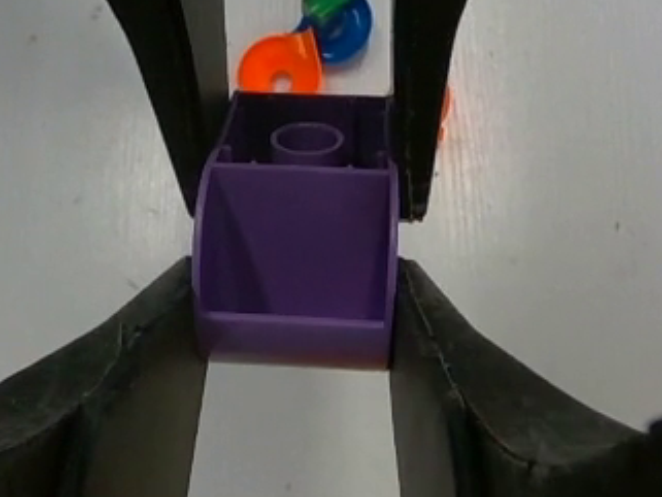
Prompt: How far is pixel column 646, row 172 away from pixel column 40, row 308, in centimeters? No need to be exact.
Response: About 34 centimeters

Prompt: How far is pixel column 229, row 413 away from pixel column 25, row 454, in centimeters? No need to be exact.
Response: About 38 centimeters

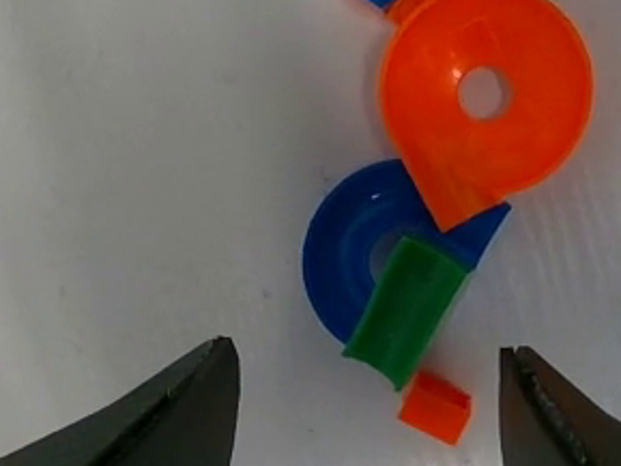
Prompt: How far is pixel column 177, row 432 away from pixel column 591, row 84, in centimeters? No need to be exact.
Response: About 12 centimeters

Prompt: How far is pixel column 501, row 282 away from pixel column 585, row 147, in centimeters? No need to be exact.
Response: About 4 centimeters

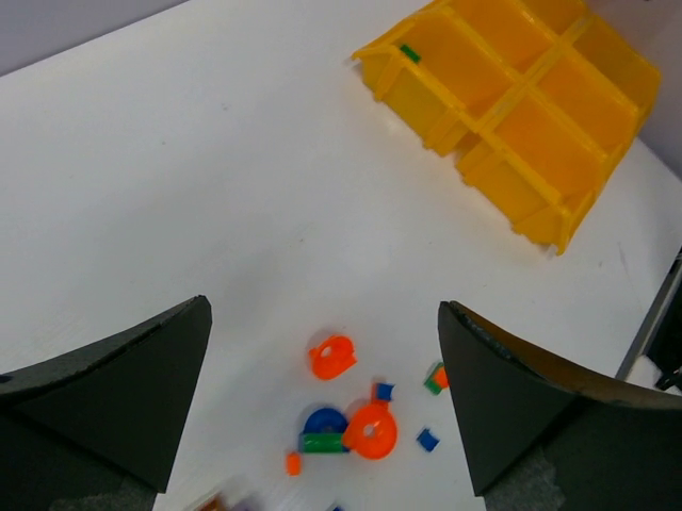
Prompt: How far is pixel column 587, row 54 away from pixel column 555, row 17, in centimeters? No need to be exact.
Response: About 8 centimeters

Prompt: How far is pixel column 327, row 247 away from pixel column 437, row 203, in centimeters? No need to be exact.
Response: About 16 centimeters

